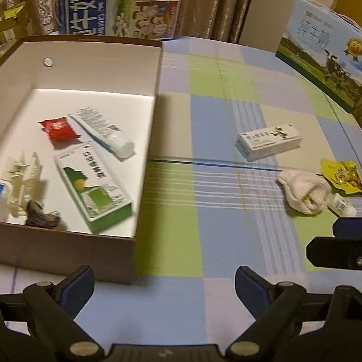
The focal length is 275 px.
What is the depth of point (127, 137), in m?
0.372
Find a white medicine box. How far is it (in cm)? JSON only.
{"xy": [269, 140], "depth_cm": 40.8}
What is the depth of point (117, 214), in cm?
31.2
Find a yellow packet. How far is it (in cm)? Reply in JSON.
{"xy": [342, 175], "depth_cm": 41.4}
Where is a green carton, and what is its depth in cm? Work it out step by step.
Location: (93, 187)
Endpoints: (73, 197), (113, 175)
Size in the image = sqrt((113 - 73)^2 + (197 - 175)^2) = 46 px
Physical size ≈ 5.4 cm
Distance from the camera = focal length * physical size / size in the image = 275 * 5.4 / 46 = 32.3 cm
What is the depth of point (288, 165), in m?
0.424
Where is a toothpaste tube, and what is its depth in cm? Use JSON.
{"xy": [102, 132], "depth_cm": 37.9}
